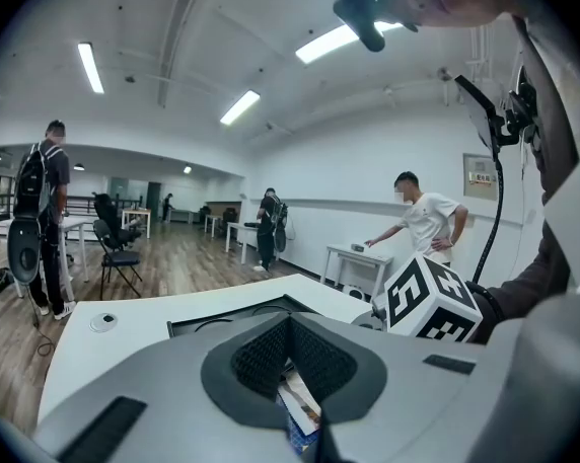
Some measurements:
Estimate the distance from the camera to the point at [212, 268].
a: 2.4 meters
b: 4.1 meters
a
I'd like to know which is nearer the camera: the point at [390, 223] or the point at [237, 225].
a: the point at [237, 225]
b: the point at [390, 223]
b
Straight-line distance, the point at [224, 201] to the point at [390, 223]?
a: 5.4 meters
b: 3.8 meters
a
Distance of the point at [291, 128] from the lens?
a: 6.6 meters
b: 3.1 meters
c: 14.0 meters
b
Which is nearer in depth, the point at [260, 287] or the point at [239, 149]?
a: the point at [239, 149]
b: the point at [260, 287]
b
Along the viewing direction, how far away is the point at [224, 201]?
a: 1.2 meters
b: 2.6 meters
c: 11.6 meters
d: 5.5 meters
d
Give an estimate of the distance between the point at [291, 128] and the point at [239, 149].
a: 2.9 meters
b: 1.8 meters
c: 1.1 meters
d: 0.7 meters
b
